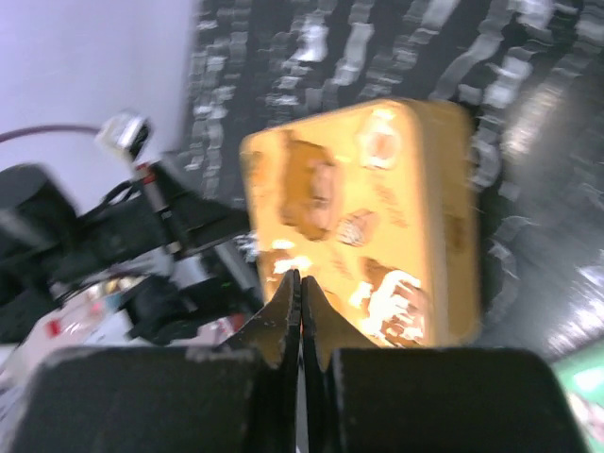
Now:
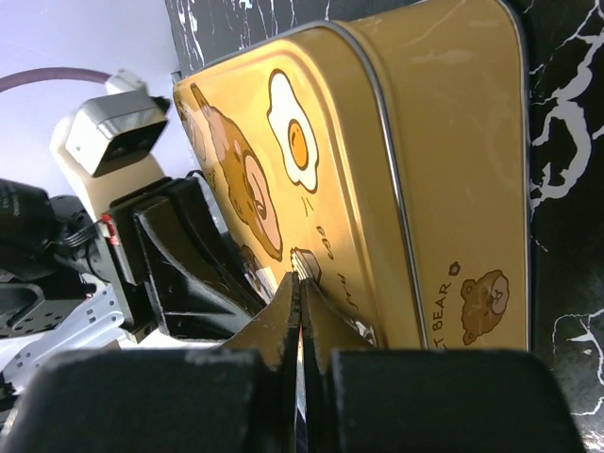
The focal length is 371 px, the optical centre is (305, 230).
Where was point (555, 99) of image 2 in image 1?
[472, 139]
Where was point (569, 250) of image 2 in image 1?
[483, 203]
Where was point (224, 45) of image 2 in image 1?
[247, 128]
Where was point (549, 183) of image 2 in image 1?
[473, 174]
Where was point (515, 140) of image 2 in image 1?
[460, 153]
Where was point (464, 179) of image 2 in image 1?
[445, 162]
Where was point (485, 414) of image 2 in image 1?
on the gripper
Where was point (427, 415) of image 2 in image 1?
on the gripper
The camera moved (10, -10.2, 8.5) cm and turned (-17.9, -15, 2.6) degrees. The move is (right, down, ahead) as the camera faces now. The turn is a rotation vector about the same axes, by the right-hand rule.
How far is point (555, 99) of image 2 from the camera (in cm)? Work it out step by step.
In image 1: (472, 139)
Lens distortion: small
With the camera's turn undone = (472, 139) rotated by (17.9, 15, -2.6) degrees = (642, -48)
Disparity in y = -48 - 99 = -147 px
Pixels from centre = -48 - 230 = -278 px
Depth = (focal length * move down - pixels from centre * move ahead) / disparity = (371 * (-10.2) - (-278) * 8.5) / (-147) = (-3784.2 - (-2363)) / (-147) = -1421.2 / (-147) = 9.7 cm
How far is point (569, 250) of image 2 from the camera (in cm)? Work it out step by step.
In image 1: (483, 203)
Lens distortion: small
With the camera's turn undone = (483, 203) rotated by (17.9, 15, -2.6) degrees = (644, 47)
Disparity in y = 47 - 250 = -203 px
Pixels from centre = 47 - 230 = -183 px
Depth = (focal length * move down - pixels from centre * move ahead) / disparity = (371 * (-10.2) - (-183) * 8.5) / (-203) = (-3784.2 - (-1555.5)) / (-203) = -2228.7 / (-203) = 11.0 cm
